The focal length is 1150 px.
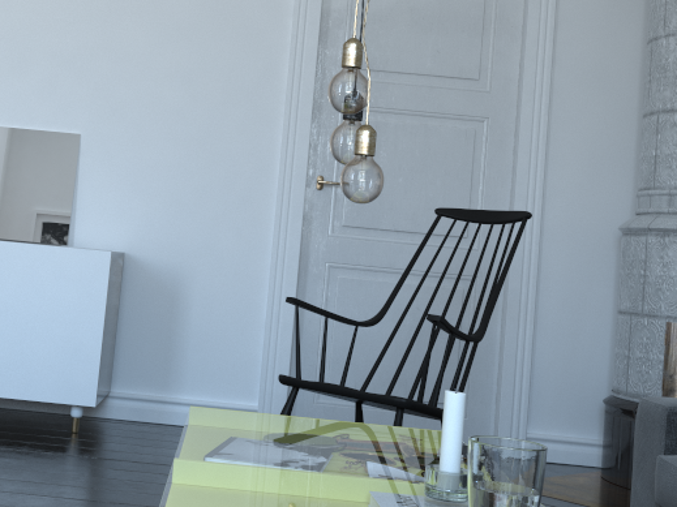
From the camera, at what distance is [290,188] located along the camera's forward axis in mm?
5100

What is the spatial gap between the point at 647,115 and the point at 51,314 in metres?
2.58

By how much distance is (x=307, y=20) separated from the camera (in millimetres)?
5119

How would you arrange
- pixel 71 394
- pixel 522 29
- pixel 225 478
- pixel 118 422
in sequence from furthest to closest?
1. pixel 225 478
2. pixel 522 29
3. pixel 118 422
4. pixel 71 394

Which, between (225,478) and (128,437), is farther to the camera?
(225,478)

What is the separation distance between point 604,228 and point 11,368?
2.64 meters

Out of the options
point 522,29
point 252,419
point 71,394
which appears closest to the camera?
point 71,394

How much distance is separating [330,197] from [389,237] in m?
0.32

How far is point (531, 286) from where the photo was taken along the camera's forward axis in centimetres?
519

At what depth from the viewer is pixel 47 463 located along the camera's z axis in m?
3.89

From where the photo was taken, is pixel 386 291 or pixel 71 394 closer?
pixel 71 394

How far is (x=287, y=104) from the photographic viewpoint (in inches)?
201

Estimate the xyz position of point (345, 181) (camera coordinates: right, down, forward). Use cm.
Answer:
(1, -12, 193)

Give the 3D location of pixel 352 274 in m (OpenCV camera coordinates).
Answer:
(0.06, 0.09, 5.21)

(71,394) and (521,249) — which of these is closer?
(71,394)

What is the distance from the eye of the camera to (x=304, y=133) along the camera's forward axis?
5.11 meters

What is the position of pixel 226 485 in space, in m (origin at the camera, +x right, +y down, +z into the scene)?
(-0.68, 1.38, 7.00)

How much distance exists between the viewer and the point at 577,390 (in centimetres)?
523

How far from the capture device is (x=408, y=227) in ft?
17.2

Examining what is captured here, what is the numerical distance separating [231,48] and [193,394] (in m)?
1.55

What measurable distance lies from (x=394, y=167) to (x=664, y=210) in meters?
1.16

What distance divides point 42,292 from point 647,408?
93.4 inches

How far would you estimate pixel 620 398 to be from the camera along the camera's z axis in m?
4.85
